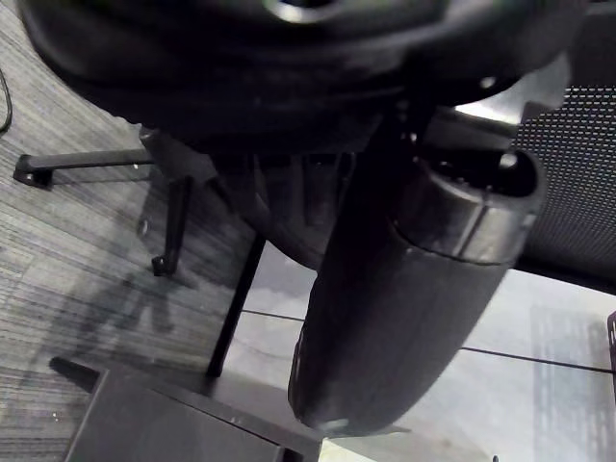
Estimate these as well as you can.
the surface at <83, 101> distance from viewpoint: 24.2 inches
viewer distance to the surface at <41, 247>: 22.2 inches
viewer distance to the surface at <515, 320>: 25.8 inches
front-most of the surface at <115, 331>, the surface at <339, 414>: the surface at <339, 414>
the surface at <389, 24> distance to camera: 1.5 inches
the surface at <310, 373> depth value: 3.1 inches
